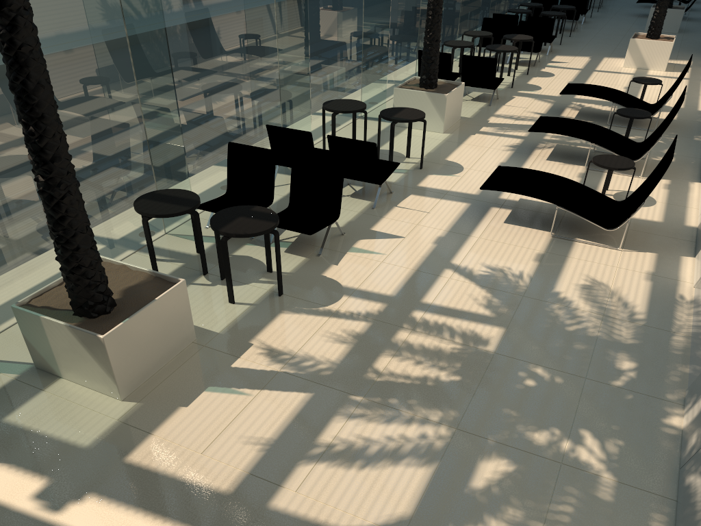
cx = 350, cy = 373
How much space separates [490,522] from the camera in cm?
404

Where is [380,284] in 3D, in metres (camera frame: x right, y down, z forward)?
(0.33, -0.97, 6.50)

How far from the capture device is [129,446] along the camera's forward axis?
4.56 metres

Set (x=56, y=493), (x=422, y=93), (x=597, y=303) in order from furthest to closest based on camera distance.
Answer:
1. (x=422, y=93)
2. (x=597, y=303)
3. (x=56, y=493)

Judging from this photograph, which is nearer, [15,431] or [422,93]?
[15,431]

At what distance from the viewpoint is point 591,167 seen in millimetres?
9421

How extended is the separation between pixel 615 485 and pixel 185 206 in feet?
15.7

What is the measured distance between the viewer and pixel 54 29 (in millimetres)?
5318

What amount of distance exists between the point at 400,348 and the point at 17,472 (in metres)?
3.29

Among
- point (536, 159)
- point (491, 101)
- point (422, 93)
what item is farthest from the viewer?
point (491, 101)

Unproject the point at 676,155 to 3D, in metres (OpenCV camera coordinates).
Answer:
(5.43, -3.64, 9.94)

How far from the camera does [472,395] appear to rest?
16.6 feet

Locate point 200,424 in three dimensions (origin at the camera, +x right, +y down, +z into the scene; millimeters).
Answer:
(-1190, 404, 4747)

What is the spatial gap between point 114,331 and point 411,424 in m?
2.44

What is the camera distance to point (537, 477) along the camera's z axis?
4.36 meters

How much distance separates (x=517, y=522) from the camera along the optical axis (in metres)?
4.04

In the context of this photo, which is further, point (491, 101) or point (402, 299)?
point (491, 101)

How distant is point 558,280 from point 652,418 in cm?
224

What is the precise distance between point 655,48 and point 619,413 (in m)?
13.8

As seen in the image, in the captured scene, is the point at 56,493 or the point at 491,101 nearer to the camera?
the point at 56,493

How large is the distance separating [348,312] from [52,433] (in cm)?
291

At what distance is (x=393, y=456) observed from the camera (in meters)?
4.51

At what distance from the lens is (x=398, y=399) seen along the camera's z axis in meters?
5.02
